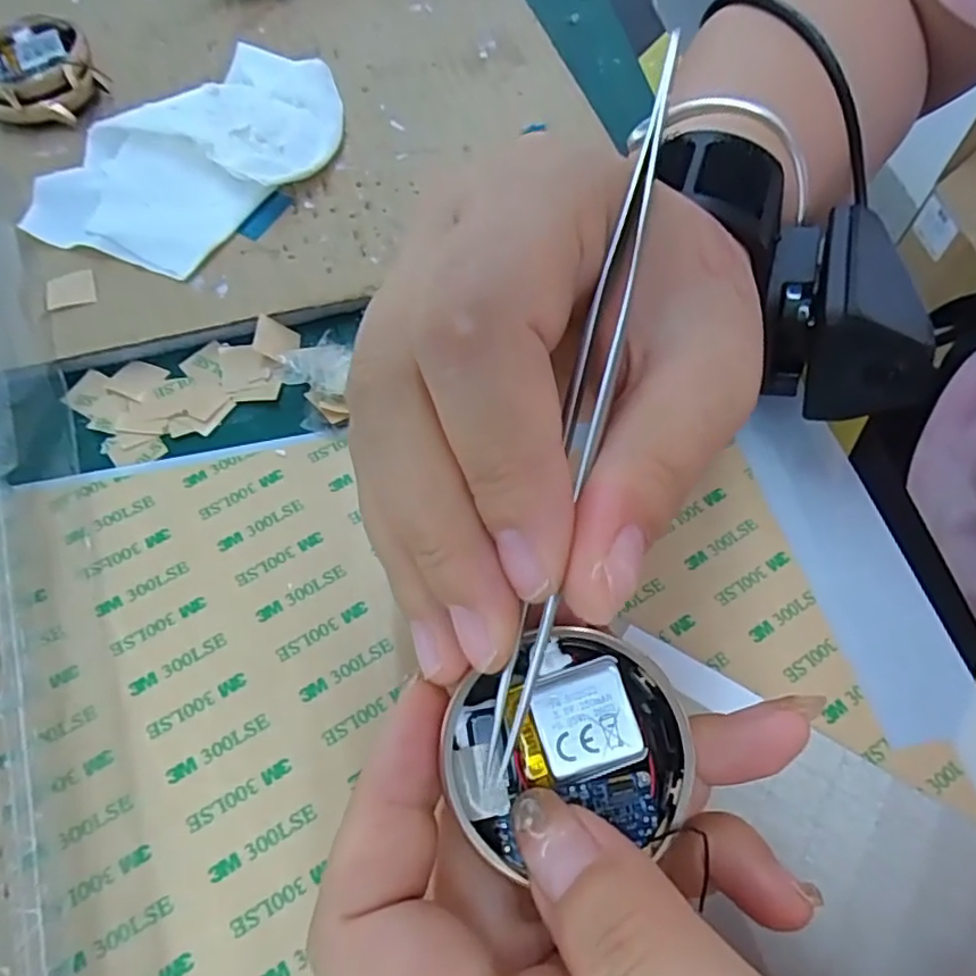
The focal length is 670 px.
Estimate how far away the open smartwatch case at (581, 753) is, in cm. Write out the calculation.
Endpoints: (611, 635), (517, 882)
Physical span ≈ 4.7 cm
Span in pixels = √((611 − 517)² + (882 − 635)²) = 264 px
Distance from the camera = focal length × physical span / span in pixels = 670 × 4.7 / 264 = 11.9 cm
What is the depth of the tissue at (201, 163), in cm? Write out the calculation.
Endpoints: (73, 249), (308, 58)
Physical span ≈ 11.2 cm
Span in pixels = √((308 − 73)² + (249 − 58)²) = 303 px
Distance from the camera = focal length × physical span / span in pixels = 670 × 11.2 / 303 = 24.8 cm
